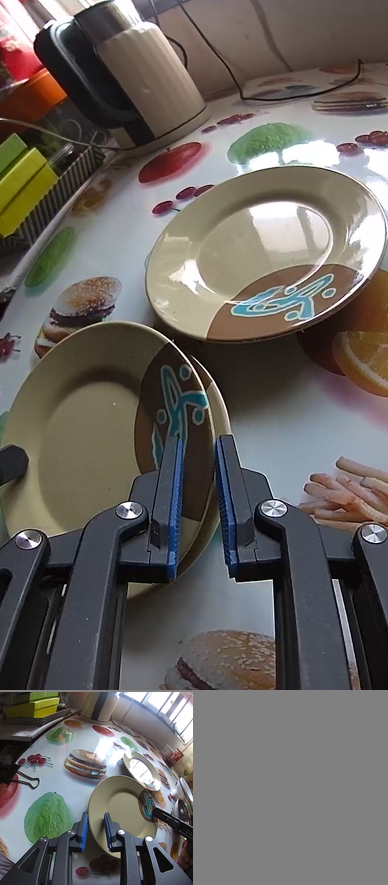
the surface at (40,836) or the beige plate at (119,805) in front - the surface at (40,836)
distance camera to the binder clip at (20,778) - 12.9 cm
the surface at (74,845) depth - 6.4 cm
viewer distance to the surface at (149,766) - 26.6 cm
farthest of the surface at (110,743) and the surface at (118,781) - the surface at (110,743)
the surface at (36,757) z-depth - 16.2 cm
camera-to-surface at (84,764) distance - 19.2 cm
